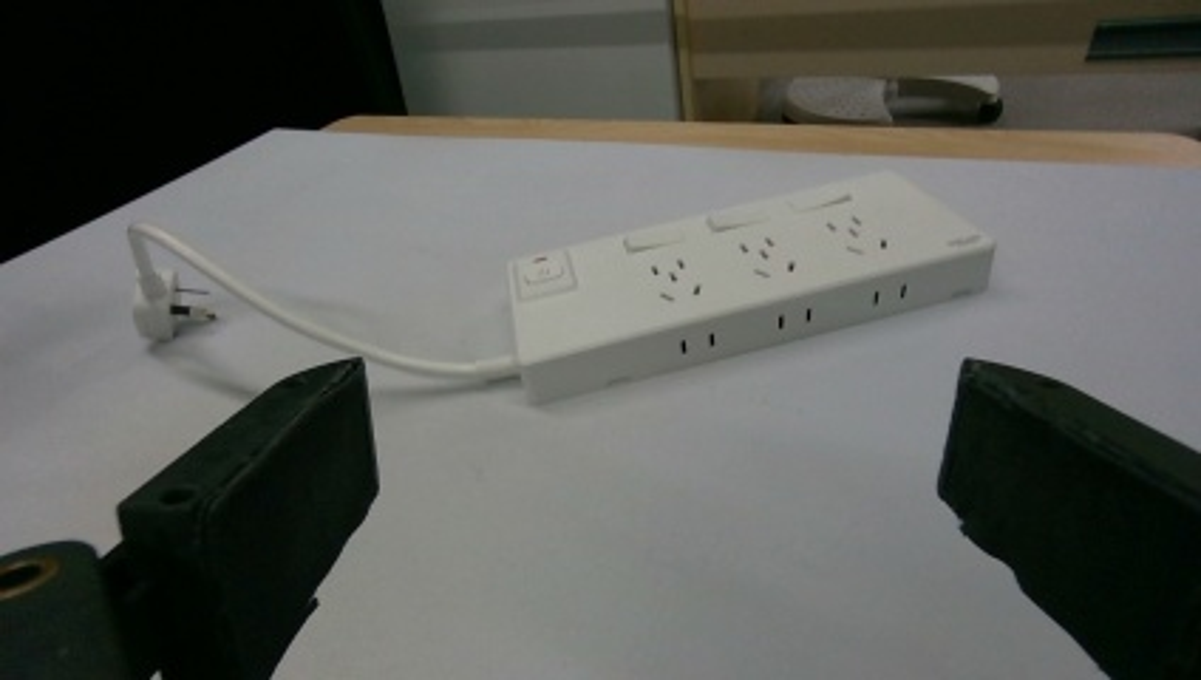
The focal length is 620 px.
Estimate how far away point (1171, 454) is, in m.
0.07
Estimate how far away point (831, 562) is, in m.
0.19
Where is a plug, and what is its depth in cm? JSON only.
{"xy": [160, 310], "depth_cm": 34.5}
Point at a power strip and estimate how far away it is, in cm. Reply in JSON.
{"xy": [652, 301], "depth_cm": 27.2}
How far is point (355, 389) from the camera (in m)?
0.09
